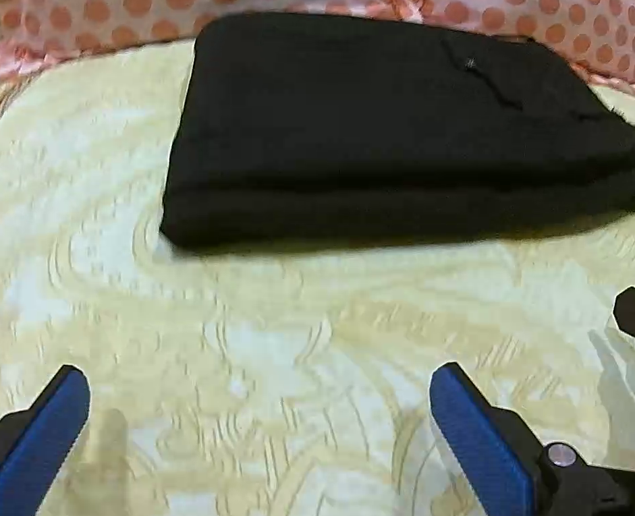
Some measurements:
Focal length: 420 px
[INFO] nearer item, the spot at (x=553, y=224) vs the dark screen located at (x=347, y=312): Not in view.
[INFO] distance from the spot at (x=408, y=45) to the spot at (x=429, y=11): 19.3 centimeters.
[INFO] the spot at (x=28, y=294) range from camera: 14.2 centimeters.
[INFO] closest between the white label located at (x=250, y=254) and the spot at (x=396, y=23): No white label in this image.
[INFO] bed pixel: (x=277, y=327)
